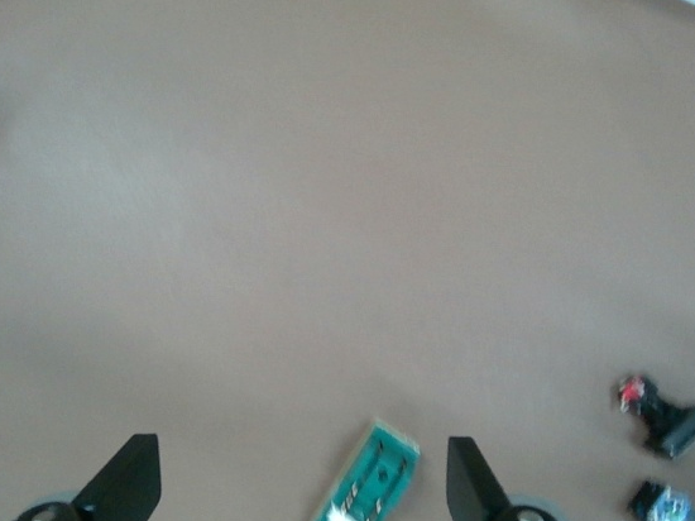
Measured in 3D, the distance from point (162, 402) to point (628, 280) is 439 millimeters.
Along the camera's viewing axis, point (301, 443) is 421 millimeters out.
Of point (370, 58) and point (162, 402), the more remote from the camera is point (370, 58).
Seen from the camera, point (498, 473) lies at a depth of 418 millimeters.
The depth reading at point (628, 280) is 456 millimeters.
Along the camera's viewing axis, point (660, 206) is 472 millimeters out.
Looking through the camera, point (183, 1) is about 512 millimeters away.
